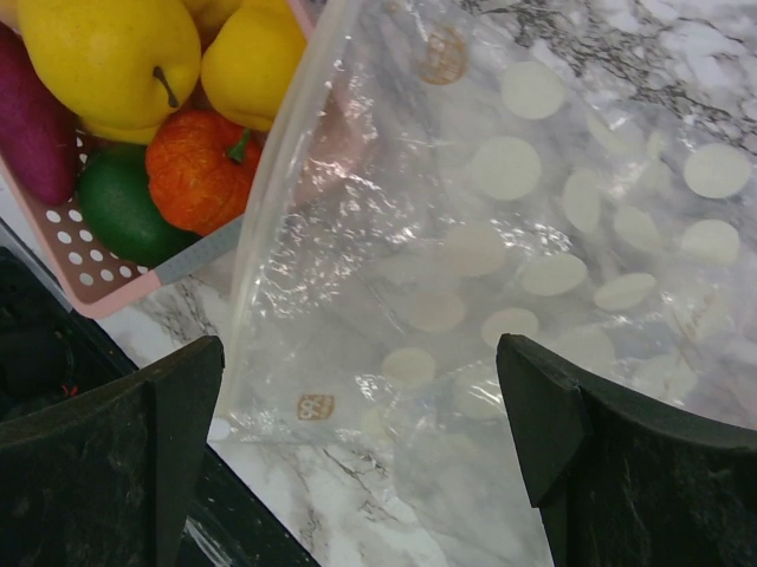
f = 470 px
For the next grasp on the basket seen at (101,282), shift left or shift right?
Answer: Left.
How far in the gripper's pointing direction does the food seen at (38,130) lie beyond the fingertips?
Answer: 15.9 centimetres.
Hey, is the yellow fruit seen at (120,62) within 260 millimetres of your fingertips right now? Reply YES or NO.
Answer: YES.
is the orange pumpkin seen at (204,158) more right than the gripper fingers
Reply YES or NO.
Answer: NO.
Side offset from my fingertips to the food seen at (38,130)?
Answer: 18.7 centimetres left.
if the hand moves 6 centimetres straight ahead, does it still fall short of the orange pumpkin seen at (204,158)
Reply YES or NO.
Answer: YES.
